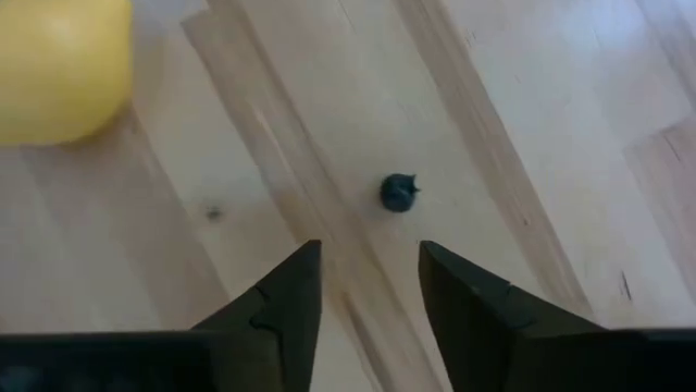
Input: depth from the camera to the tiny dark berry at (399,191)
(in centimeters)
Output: 14.7
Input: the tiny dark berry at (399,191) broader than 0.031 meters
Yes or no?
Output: no
